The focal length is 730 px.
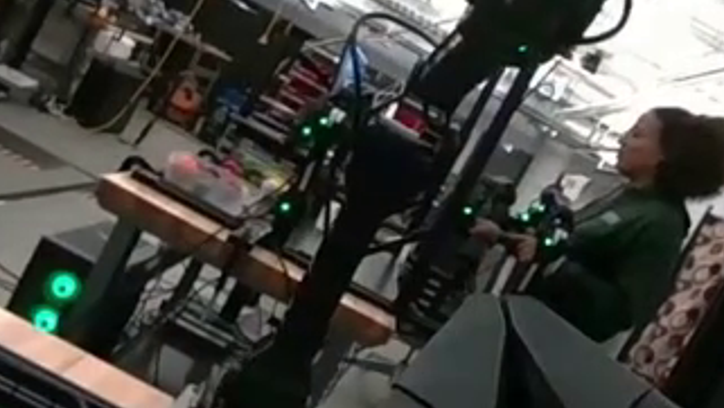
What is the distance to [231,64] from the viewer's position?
18.094ft

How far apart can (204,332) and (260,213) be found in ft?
2.772

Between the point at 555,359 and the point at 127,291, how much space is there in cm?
224.7

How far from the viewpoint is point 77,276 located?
2218 millimetres

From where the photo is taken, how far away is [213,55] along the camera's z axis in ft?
18.041

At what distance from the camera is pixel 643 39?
14.384 feet

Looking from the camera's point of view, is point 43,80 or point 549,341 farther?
point 43,80

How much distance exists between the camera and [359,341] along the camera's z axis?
171.9cm

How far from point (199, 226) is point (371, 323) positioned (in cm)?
46.3

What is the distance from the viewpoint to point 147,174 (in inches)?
76.23

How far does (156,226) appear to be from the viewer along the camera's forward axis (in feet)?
5.828

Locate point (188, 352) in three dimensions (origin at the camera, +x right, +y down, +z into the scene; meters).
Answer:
(-0.603, 0.525, 2.652)

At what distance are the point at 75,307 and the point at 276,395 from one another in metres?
1.445

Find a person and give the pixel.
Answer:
[630, 235]

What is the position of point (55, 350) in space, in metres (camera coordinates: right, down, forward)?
(-0.338, 0.163, 0.852)

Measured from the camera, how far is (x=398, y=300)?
6.135ft

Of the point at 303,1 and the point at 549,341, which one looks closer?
the point at 549,341

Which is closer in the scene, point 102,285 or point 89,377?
point 89,377
